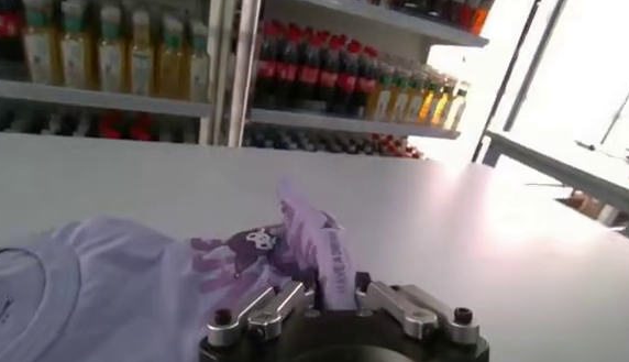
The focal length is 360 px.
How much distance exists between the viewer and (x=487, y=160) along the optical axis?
1357 mm

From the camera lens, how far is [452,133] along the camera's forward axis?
56.68 inches

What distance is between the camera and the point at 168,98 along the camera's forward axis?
38.77 inches

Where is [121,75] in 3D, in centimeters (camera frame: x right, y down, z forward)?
(-49.0, -26.7, 91.4)

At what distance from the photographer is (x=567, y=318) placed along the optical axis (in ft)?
1.200

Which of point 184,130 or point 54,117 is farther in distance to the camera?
point 184,130

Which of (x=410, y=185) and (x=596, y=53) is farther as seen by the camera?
(x=596, y=53)

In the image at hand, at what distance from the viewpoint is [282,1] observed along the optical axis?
130.3 cm

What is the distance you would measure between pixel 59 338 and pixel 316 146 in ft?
3.900

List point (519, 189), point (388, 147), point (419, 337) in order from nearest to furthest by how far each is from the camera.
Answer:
point (419, 337), point (519, 189), point (388, 147)

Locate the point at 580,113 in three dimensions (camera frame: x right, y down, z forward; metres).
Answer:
(2.042, -0.514, 2.807)

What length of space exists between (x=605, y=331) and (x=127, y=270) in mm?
450

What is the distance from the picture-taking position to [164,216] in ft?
1.180

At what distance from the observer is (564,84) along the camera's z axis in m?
2.605

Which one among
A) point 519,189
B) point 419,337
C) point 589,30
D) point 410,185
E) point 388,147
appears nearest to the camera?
point 419,337

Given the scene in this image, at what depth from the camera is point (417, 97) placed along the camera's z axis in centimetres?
131.4

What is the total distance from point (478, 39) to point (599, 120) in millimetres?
2314

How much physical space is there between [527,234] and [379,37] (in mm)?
1224

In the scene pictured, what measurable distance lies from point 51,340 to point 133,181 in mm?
226

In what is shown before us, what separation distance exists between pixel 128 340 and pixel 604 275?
555 millimetres

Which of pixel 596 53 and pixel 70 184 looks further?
pixel 596 53

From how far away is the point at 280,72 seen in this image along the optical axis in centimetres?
108.5

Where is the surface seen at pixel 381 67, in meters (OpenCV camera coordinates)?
(0.228, -0.387, 1.256)
